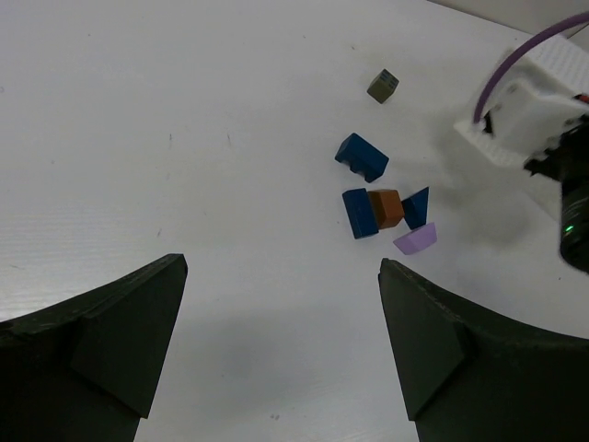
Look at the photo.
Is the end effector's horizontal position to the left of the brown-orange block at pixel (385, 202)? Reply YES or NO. YES
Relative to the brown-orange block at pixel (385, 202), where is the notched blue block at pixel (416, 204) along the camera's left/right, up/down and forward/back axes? right: 4.4 centimetres, down: 0.3 centimetres and forward: 1.4 centimetres
